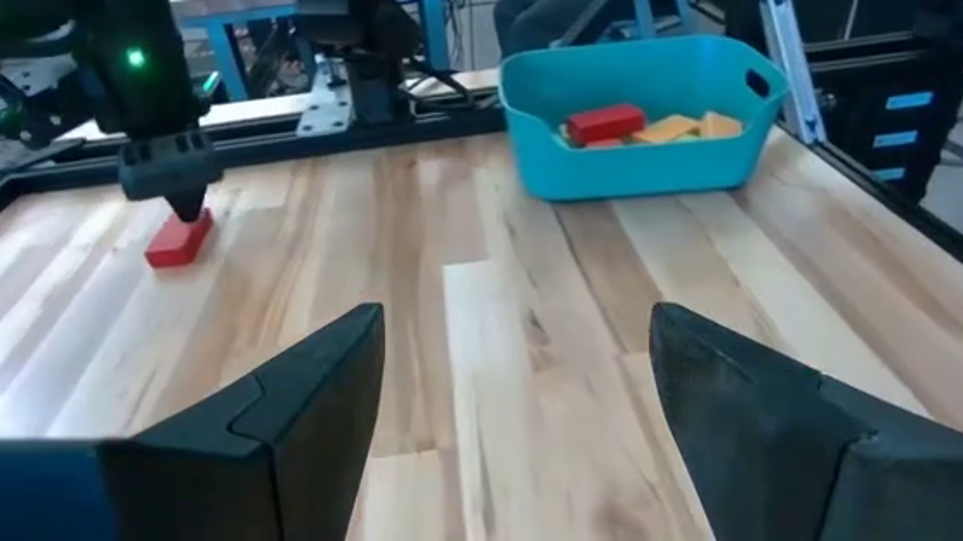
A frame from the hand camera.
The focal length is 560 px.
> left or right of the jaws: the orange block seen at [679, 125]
right
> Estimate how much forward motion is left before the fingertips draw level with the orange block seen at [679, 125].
15.5 inches
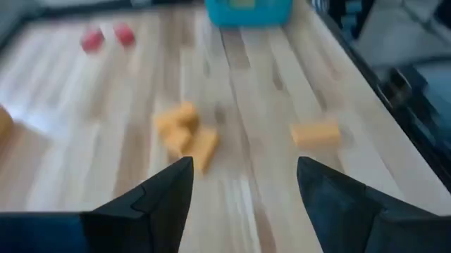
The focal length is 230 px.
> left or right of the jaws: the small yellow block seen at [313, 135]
right
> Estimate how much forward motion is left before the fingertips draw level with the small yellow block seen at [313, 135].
7.4 inches
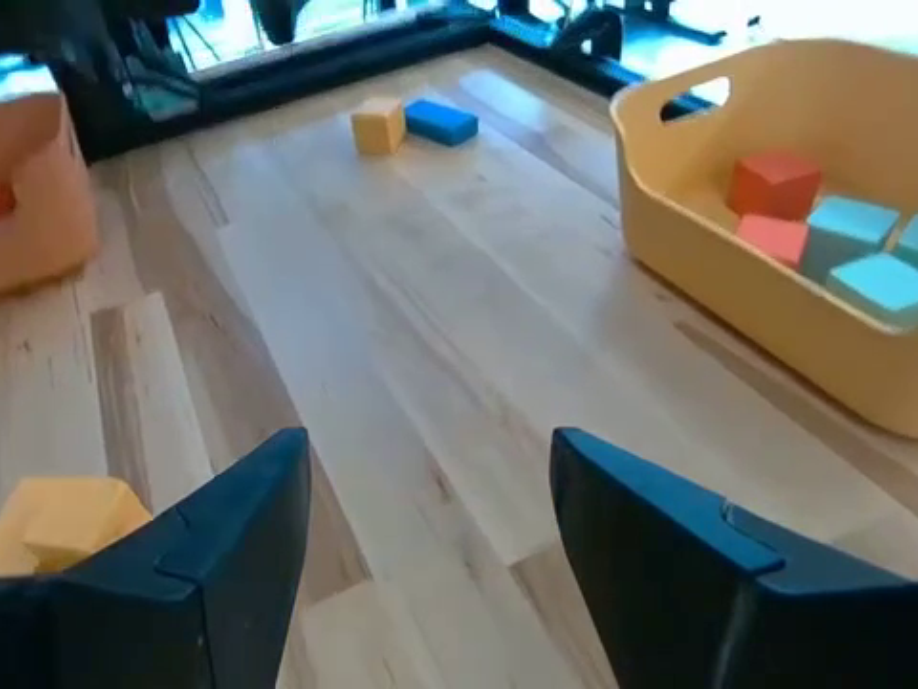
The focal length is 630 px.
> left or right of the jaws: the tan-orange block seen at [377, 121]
left
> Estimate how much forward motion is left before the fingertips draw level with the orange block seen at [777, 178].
9.2 inches
